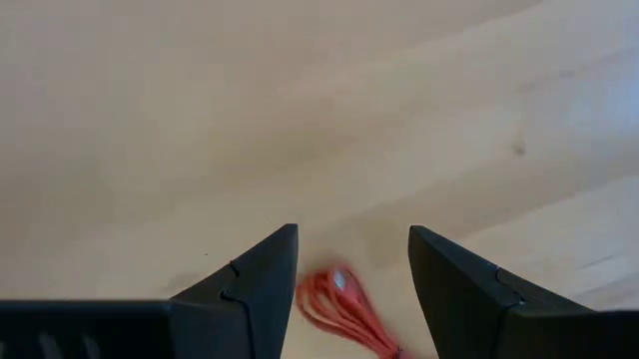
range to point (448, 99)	8.6in
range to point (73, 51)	6.8in
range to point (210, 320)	1.7in
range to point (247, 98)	7.7in
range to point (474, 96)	8.7in
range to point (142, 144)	7.6in
